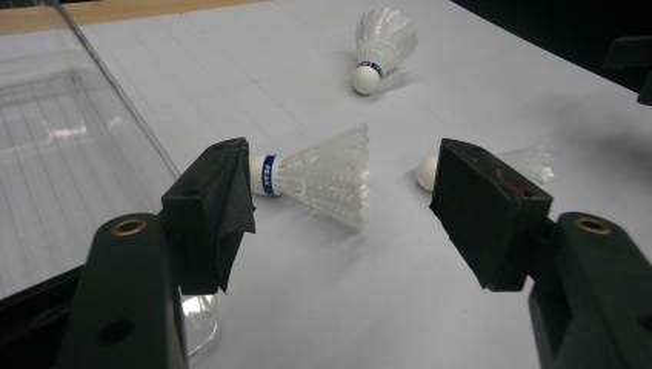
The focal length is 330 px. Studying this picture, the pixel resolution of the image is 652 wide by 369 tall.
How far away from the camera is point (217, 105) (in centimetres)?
26.9

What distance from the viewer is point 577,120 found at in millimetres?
350

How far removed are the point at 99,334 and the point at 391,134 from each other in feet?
0.844

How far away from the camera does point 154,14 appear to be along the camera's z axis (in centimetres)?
36.7

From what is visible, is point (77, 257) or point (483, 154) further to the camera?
point (77, 257)

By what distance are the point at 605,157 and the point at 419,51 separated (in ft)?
0.727

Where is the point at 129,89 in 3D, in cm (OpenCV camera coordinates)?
(-15.6, -7.5, 26.3)

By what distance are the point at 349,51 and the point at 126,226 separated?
0.343m

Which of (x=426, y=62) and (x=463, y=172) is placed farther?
(x=426, y=62)

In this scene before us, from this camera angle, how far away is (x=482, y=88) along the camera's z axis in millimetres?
363

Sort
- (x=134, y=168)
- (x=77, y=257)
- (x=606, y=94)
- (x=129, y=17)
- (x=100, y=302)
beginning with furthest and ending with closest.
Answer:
(x=606, y=94)
(x=129, y=17)
(x=134, y=168)
(x=77, y=257)
(x=100, y=302)

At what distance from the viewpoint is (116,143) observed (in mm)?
223

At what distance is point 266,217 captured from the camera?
0.670ft

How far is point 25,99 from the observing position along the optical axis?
237 millimetres

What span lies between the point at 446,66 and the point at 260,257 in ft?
1.049

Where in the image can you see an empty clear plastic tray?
[69, 154]

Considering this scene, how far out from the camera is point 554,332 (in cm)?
6.6

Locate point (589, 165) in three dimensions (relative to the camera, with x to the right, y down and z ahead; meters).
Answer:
(0.238, -0.018, 0.300)
